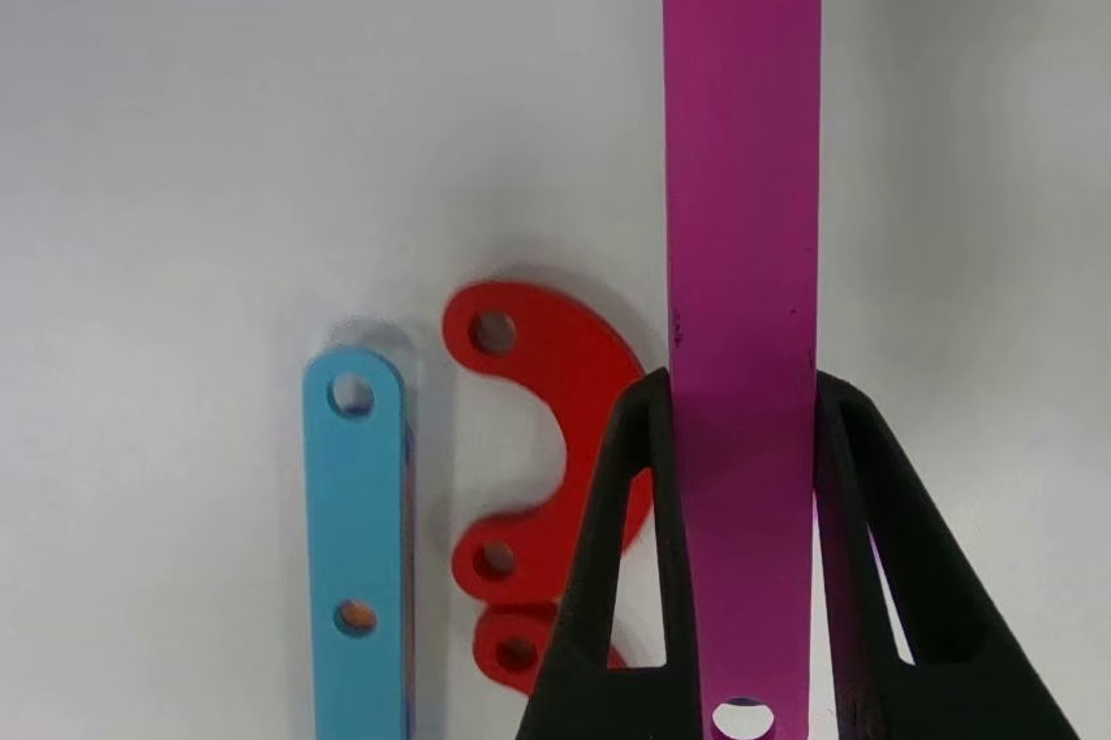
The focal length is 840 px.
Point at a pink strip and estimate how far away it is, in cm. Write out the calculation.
Location: (743, 364)
Endpoints: (671, 375), (815, 375)
Span in pixels = 815 - 671 = 144 px
Actual span ≈ 2.0 cm
Depth = focal length × actual span / span in pixels = 840 × 2.0 / 144 = 11.7 cm
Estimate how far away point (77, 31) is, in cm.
16.4
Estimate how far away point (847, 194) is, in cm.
16.9
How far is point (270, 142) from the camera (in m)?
0.169
